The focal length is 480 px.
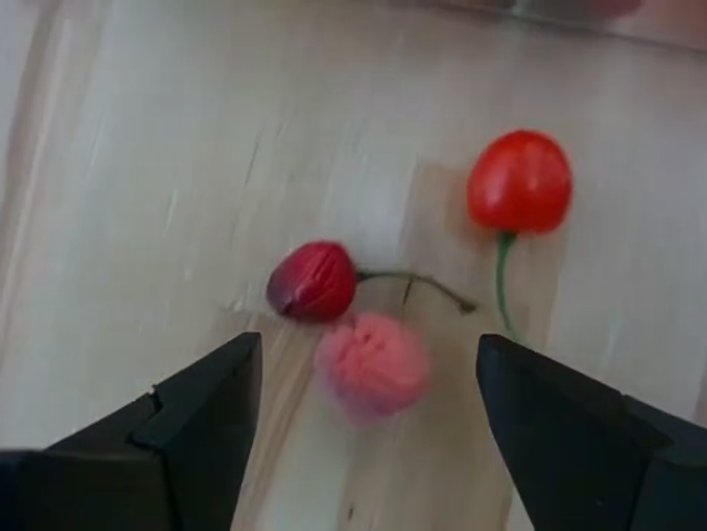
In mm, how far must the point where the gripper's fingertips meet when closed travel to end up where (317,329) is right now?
18

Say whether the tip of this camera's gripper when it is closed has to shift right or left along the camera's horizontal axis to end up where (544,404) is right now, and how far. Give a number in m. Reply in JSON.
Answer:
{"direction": "right", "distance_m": 0.028}

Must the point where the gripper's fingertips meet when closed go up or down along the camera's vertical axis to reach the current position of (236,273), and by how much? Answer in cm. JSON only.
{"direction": "up", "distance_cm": 1.8}

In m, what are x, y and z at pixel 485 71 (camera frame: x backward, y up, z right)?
(-0.128, 0.051, 0.035)

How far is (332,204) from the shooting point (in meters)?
0.124

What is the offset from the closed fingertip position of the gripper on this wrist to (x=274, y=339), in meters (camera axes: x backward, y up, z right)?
(-0.012, 0.001, -0.024)

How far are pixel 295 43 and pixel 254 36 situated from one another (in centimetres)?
1.1

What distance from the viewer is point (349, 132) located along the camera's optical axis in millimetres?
125

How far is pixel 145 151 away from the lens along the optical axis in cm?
12.0

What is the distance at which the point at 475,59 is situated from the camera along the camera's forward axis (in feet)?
0.419

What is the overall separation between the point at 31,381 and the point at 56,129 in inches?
2.55

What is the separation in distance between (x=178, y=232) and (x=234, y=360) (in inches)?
1.89

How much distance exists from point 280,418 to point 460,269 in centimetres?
6.0

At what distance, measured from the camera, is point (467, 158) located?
0.127 metres

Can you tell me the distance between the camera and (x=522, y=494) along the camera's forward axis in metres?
0.089

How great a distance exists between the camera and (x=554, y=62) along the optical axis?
129mm

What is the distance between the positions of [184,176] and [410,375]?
2.94 inches

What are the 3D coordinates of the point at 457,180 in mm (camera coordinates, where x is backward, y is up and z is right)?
(-126, 22, 27)

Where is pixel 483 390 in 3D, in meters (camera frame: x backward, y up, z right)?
(-0.104, -0.027, 0.028)

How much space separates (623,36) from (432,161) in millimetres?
62

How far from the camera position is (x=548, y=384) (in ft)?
0.263

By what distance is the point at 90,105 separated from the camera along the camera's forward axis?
0.391 ft
